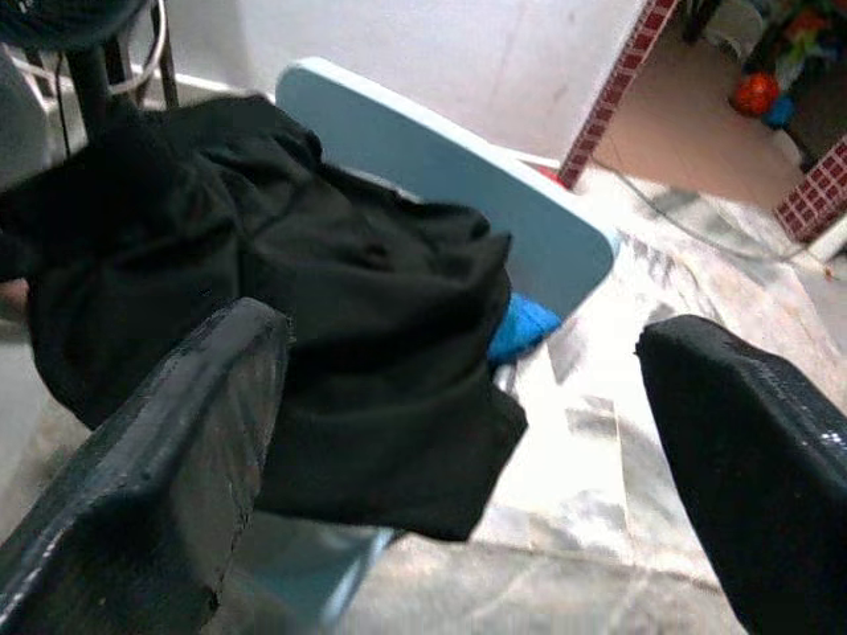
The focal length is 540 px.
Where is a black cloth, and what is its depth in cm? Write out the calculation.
Location: (204, 205)
Opposite edges: (21, 185), (521, 435)
Size in the image = √((521 − 21)² + (435 − 185)²) = 559 px
True size ≈ 32.6 cm
Distance from the camera = focal length × true size ÷ size in the image = 540 × 32.6 ÷ 559 = 31.5 cm
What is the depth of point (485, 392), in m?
0.34
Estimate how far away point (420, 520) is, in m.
0.29
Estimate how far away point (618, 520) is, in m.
0.93
